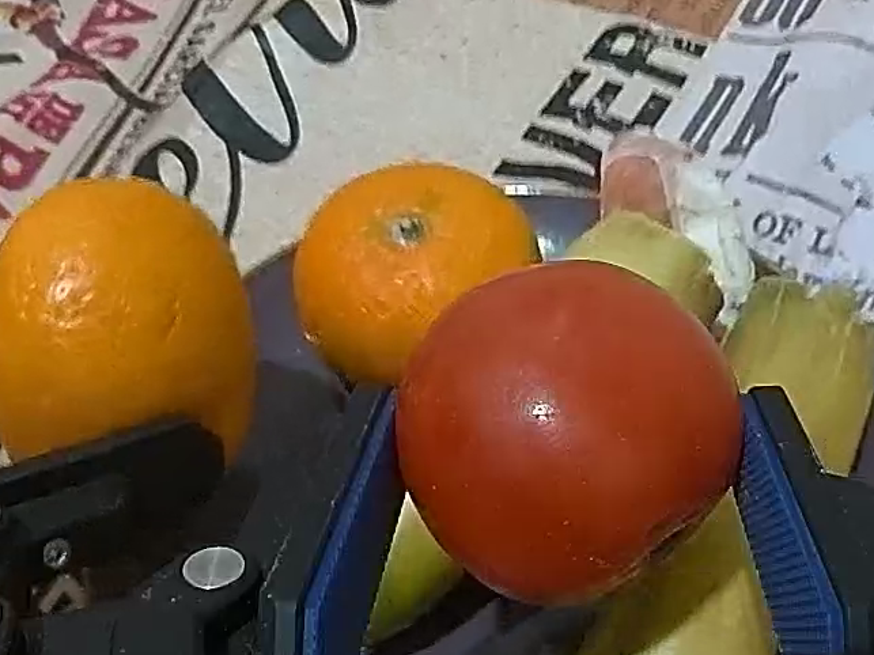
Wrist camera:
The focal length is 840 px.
Input: Is the red tomato near x=568, y=417 sitting left or right of the orange near x=114, y=301 in the photo?
Output: Right.
Input: Is a gripper opening of 2.3cm too small to fit around the red tomato near x=568, y=417? Yes or no?
Output: Yes.
